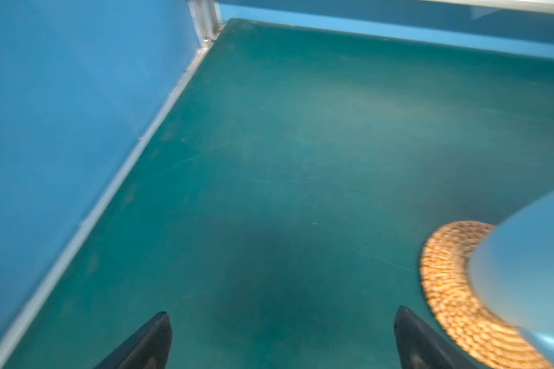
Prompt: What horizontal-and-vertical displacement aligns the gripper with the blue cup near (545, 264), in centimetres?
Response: 13.3 centimetres to the right and 0.1 centimetres up

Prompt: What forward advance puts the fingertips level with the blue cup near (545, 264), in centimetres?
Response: 1.9 centimetres

